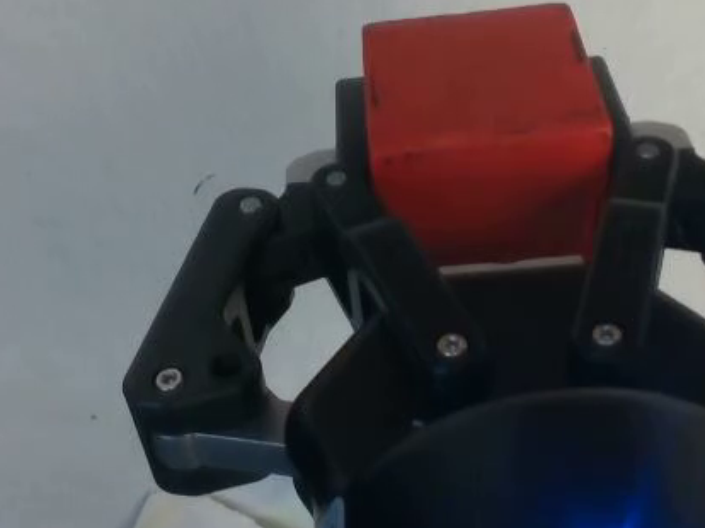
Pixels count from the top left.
Give me the depth of the spot at column 481, row 111.

Approx. 7.1 inches.

The spot at column 436, row 189 further away than the spot at column 673, row 74? (Y/N)

N.

The spot at column 431, row 7 — depth?

Approx. 17.2 inches.

Estimate the camera's range to the spot at column 16, row 326.

Approx. 23.1 inches.

I want the one farther from the camera, the spot at column 295, row 96 or the spot at column 385, row 86.

The spot at column 295, row 96.

What is the direct line distance between the spot at column 385, row 86 and the spot at column 431, row 7?

Approx. 10.2 inches.

Give an estimate of the distance between the spot at column 436, row 189 and the spot at column 16, row 326.

Approx. 18.0 inches.

If I drew a straight line from the spot at column 295, row 96 to the spot at column 673, row 74, how long would it be?

Approx. 6.6 inches.

